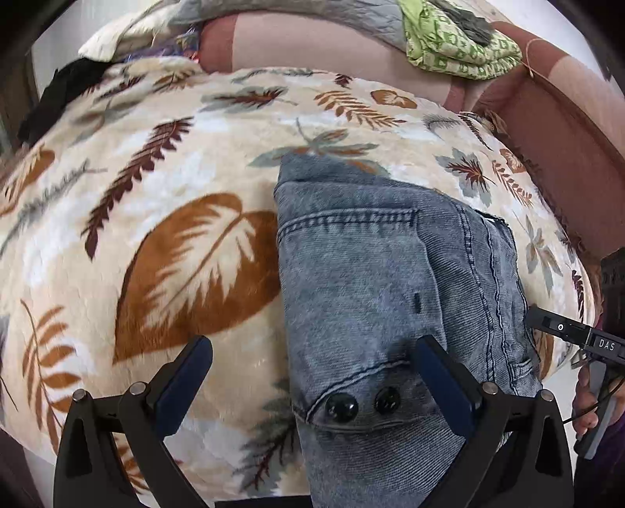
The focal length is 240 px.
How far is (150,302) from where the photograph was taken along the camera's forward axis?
13.1 centimetres

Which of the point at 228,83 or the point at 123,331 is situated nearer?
the point at 123,331

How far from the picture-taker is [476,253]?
0.461 ft

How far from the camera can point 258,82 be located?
35.1 cm

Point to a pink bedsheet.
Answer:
(332, 47)

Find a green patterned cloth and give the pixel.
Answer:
[457,42]

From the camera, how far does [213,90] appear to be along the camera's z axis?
0.315m

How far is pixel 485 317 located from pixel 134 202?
0.293m

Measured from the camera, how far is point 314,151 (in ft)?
0.818

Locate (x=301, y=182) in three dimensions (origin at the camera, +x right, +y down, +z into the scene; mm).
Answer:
(-6, -54, 145)

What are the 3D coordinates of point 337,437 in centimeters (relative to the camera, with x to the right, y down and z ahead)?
(1.2, 7.9, 9.1)

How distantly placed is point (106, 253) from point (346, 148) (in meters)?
0.280

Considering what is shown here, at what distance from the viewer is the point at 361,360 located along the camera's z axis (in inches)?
4.08

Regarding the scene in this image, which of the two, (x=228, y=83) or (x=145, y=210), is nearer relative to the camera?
(x=145, y=210)

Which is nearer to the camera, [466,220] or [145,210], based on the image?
[466,220]

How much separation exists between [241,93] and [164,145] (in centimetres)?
18.7

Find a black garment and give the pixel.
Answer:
(58, 93)

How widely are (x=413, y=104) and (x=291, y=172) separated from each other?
1.687ft

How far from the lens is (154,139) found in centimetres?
21.8

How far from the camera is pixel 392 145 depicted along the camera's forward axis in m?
0.295

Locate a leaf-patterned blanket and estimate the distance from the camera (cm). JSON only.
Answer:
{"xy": [156, 164], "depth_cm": 19.8}
